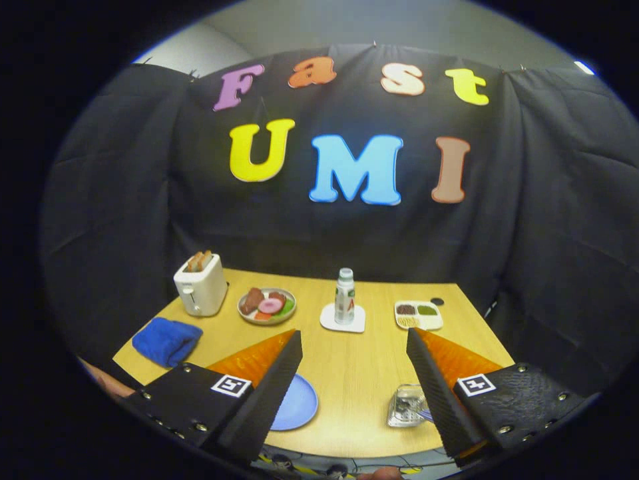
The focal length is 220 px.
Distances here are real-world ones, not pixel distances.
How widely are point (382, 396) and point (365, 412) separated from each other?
52mm

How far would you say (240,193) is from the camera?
0.724m

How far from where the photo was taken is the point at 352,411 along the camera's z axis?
0.862 ft

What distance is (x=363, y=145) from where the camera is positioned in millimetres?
608

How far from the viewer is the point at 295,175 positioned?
675 mm

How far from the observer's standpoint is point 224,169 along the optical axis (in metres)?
0.705

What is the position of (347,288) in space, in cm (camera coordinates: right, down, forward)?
(6.2, 12.8, 48.9)

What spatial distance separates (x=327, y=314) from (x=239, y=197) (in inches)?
20.92

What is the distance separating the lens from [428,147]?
0.569m

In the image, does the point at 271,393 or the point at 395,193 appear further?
the point at 395,193

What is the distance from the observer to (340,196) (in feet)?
2.202

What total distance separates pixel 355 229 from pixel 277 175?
1.071ft

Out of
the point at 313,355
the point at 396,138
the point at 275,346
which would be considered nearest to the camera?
the point at 275,346

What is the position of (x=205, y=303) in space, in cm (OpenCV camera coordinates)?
(-32.0, 18.9, 51.6)

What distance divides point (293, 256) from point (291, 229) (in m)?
0.109

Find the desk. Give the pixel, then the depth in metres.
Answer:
[354,373], 0.358 metres

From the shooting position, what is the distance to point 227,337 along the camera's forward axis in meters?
0.458

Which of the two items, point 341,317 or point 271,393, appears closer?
point 271,393
